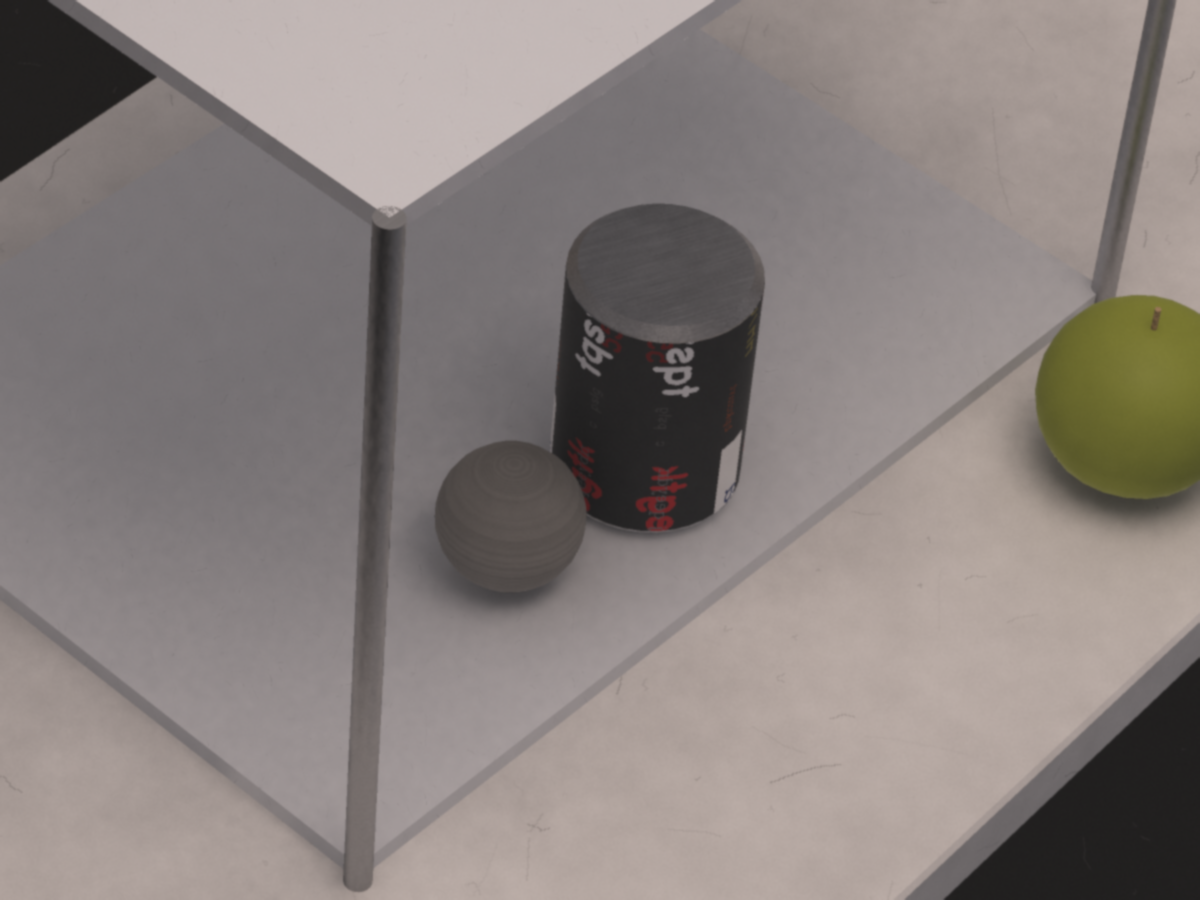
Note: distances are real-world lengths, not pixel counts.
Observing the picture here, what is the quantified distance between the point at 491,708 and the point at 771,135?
343 mm

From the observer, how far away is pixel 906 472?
178.1 centimetres

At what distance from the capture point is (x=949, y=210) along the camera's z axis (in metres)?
1.877

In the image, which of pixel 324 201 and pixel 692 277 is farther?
pixel 324 201

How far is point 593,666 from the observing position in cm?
168.8

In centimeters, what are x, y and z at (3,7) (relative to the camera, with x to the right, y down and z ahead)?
(-42.8, -31.7, 325.9)

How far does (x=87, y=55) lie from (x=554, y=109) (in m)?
1.839

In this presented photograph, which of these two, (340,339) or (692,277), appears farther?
(340,339)

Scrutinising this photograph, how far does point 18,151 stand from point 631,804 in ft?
5.224

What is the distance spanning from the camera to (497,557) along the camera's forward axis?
1676 mm

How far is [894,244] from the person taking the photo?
1861 millimetres

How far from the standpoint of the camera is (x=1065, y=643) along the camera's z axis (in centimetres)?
172.4

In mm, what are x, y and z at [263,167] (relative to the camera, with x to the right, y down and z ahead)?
(-138, -116, 1867)

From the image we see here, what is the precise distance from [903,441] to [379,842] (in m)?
0.291

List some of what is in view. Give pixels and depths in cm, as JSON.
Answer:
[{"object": "can", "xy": [656, 365], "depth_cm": 166.8}]

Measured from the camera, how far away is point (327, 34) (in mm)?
1449

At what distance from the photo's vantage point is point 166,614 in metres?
1.692

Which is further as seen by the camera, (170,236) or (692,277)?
(170,236)
